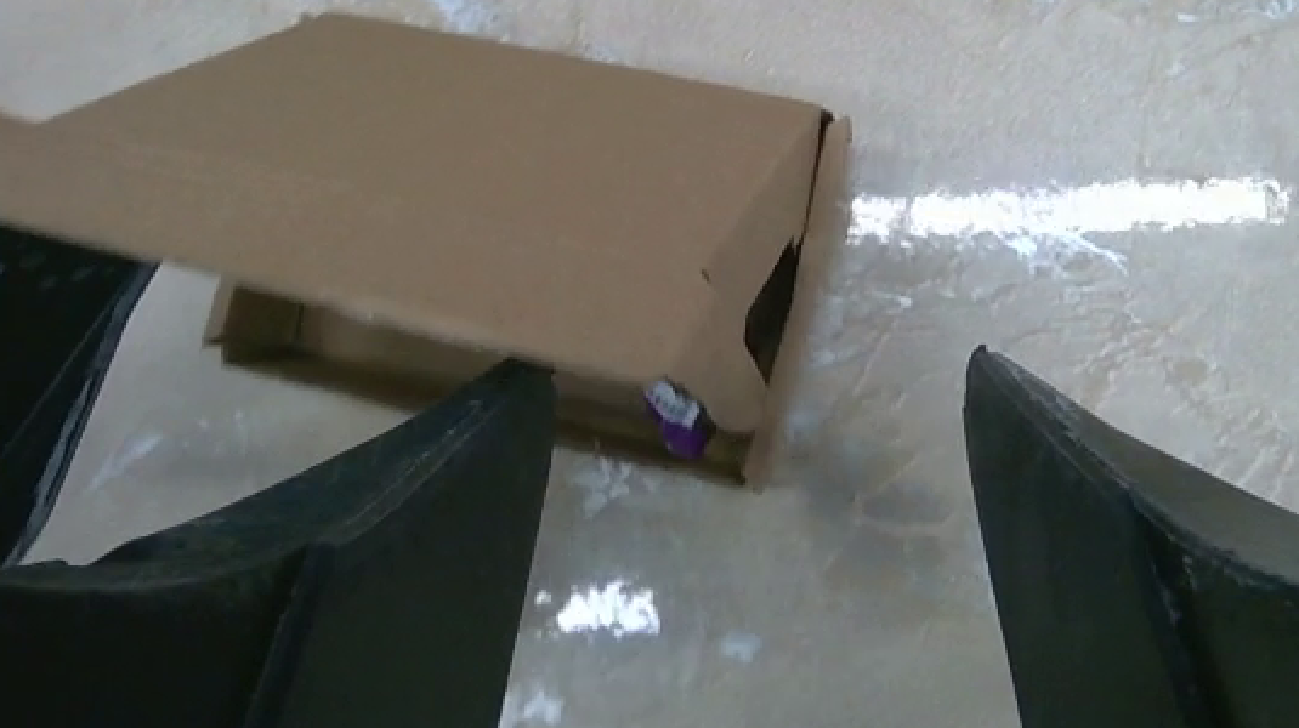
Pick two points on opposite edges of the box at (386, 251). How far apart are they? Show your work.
True span ≈ 8.9 cm
Opposite edges: (355, 391), (437, 34)
Span in pixels = √((437 - 355)² + (391 - 34)²) = 366 px
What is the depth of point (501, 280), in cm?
13.0
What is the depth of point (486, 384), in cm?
12.7
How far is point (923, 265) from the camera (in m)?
0.226
